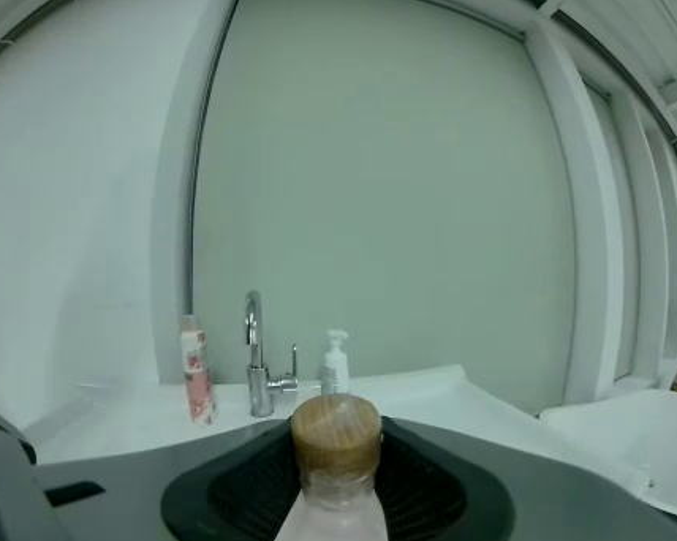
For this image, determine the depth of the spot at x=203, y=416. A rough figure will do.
385 mm
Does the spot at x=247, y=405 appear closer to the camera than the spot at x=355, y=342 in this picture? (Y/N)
Y
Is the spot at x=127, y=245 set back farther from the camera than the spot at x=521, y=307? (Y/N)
N
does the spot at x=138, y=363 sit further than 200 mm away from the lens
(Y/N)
Y
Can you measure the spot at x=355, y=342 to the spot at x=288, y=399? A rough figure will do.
278 mm
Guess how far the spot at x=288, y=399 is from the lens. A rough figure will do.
489 mm
